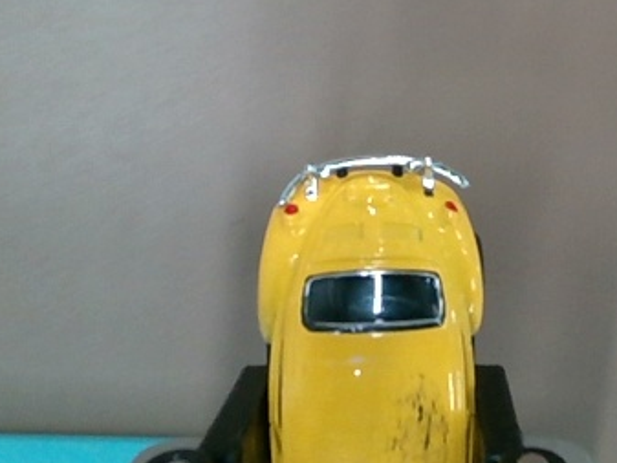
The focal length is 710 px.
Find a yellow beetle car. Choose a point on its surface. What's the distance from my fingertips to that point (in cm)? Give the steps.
Where the fingertips would meet: pixel (371, 404), depth ≈ 16.4 cm
Yellow beetle car: pixel (370, 269), depth ≈ 13.6 cm
Forward = object depth - fingertip depth = 13.6 - 16.4 = -2.8 cm
Right of the fingertips ≈ 0.2 cm
Down from the fingertips ≈ -3.7 cm
Straight-line distance = √(forward² + right² + down²) = √((-2.8)² + 0.2² + (-3.7)²) = 4.6 cm
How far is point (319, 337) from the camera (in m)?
0.131
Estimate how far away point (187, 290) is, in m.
0.305
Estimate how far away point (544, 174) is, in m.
0.341
